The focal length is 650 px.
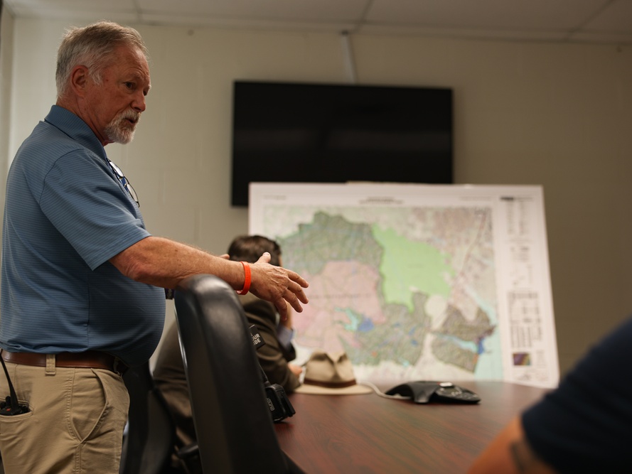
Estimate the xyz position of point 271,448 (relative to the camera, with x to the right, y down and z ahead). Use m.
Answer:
(-0.05, 0.25, 0.77)

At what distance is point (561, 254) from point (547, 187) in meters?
0.43

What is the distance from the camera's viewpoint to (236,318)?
78 centimetres

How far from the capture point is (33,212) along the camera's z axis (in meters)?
1.41

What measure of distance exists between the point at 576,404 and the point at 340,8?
3558mm

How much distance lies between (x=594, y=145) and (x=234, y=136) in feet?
7.44

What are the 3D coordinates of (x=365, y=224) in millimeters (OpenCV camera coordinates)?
(258, -63, 3371)

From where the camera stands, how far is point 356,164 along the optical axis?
3.88 meters

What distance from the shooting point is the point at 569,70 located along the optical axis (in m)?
4.16

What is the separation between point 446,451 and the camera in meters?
1.12

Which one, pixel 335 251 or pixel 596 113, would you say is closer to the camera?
pixel 335 251

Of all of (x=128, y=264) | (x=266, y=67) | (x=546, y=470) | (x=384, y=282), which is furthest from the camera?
(x=266, y=67)

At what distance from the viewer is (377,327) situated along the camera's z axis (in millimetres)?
3191

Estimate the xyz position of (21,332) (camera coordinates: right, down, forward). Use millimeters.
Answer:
(-618, 200, 1371)

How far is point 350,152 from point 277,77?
63cm

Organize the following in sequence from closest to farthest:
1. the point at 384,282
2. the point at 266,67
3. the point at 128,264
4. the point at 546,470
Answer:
the point at 546,470 < the point at 128,264 < the point at 384,282 < the point at 266,67

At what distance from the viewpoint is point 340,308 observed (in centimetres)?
321

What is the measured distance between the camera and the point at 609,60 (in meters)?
4.21

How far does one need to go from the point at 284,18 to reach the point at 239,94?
0.51 metres

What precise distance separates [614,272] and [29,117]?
3617mm

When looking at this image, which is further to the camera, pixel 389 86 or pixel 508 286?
pixel 389 86

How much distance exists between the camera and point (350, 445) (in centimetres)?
120
